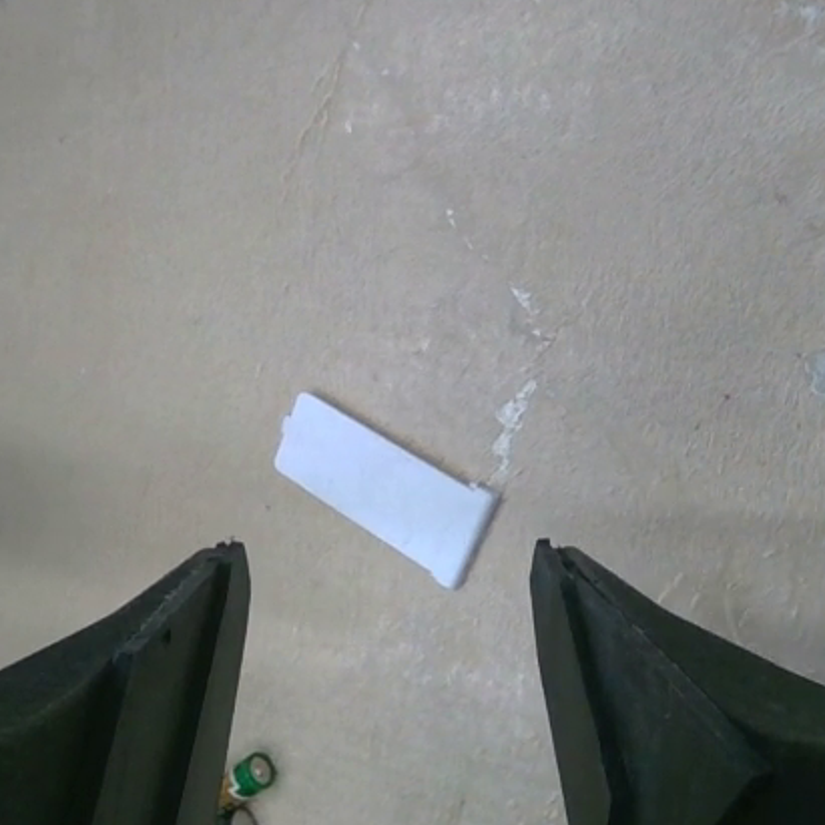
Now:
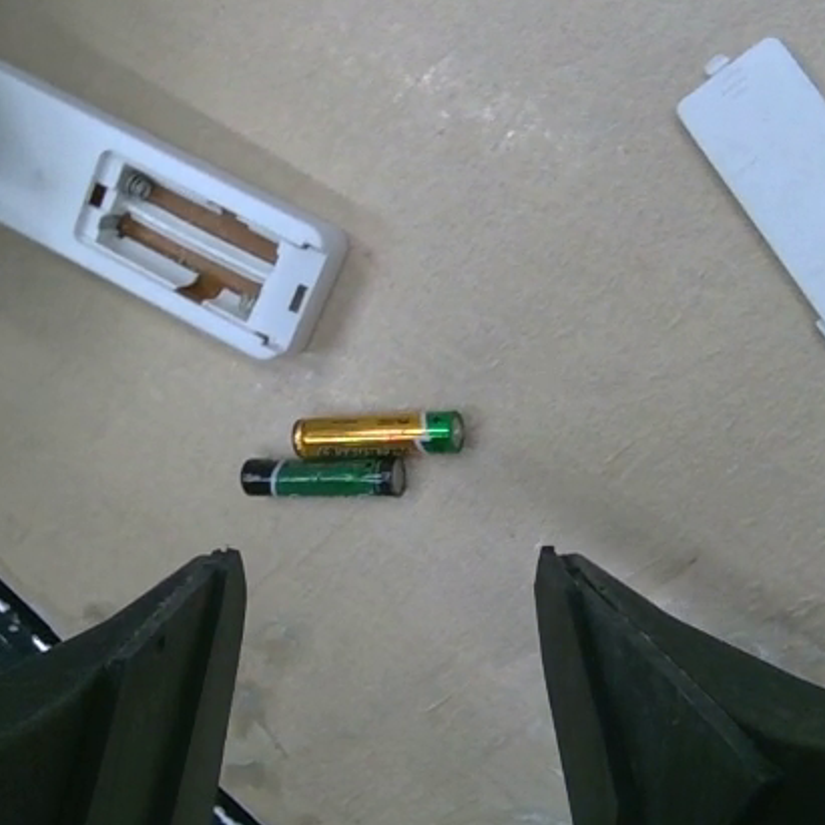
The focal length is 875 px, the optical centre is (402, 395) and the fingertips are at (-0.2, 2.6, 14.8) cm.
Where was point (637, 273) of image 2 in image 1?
[315, 590]
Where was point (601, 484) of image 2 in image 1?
[373, 767]
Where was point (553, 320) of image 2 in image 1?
[284, 651]
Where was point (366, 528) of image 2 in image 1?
out of view
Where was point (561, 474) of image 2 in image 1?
[348, 768]
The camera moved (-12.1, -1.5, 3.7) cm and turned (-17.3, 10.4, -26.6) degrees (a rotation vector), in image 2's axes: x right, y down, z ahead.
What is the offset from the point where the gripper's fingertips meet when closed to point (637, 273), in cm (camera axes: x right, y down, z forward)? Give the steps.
In image 1: (315, 590)
Lens distortion: small
Corrected for the turn = (315, 590) rotated by (17.3, -10.4, 26.6) degrees = (137, 235)
Shift in x = 137 - 637 = -500 px
Pixels from centre = 137 - 402 = -265 px
Depth = (focal length * move right - pixels from centre * move ahead) / shift = (875 * (-12.1) - (-265) * 3.7) / (-500) = (-10587.5 - (-980.5)) / (-500) = -9607 / (-500) = 19.2 cm
Right of the camera = (x - centre x) * depth / focal length = (637 - 402) * 19.2 / 875 = 5.2 cm
Down from the camera = (y - centre y) * depth / focal length = (273 - 395) * 19.2 / 875 = -2.7 cm
Offset = (right, down, depth) - fingertips = (5.2, -2.7, 19.2) - (-0.2, 2.6, 14.8) = (5.4, -5.3, 4.4) cm
Is that point where the fingertips would close? no
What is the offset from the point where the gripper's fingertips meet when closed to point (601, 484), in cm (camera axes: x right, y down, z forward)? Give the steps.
In image 1: (373, 767)
Lens distortion: small
Corrected for the turn = (373, 767) rotated by (17.3, -10.4, 26.6) degrees = (123, 414)
Shift in x = 123 - 601 = -478 px
Pixels from centre = 123 - 402 = -279 px
Depth = (focal length * move right - pixels from centre * move ahead) / shift = (875 * (-12.1) - (-279) * 3.7) / (-478) = (-10587.5 - (-1032.3)) / (-478) = -9555.2 / (-478) = 20.0 cm
Right of the camera = (x - centre x) * depth / focal length = (601 - 402) * 20.0 / 875 = 4.5 cm
Down from the camera = (y - centre y) * depth / focal length = (484 - 395) * 20.0 / 875 = 2.0 cm
Offset = (right, down, depth) - fingertips = (4.5, 2.0, 20.0) - (-0.2, 2.6, 14.8) = (4.7, -0.6, 5.2) cm
Is that point where the fingertips would close? no
